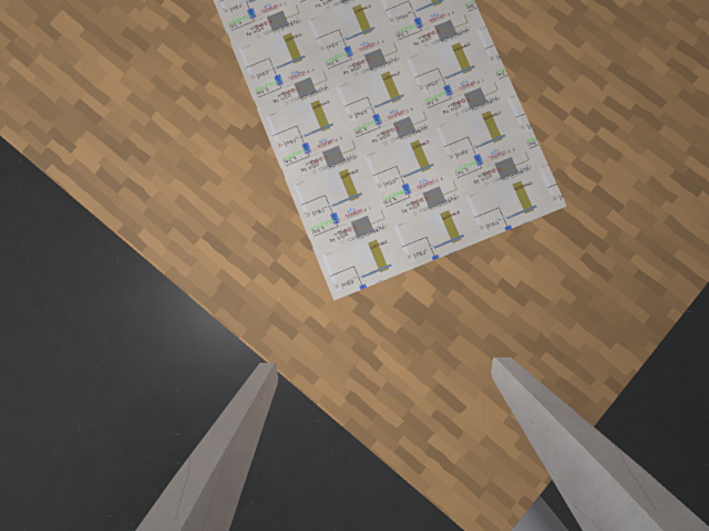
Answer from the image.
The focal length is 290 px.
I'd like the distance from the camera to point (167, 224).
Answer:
~25.2 centimeters.
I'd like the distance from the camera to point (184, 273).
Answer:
~25.0 centimeters.
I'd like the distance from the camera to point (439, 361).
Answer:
~24.2 centimeters.
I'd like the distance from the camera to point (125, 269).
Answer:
~100.6 centimeters.
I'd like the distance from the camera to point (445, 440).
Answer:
~23.9 centimeters.
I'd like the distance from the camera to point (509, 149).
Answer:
~24.8 centimeters.
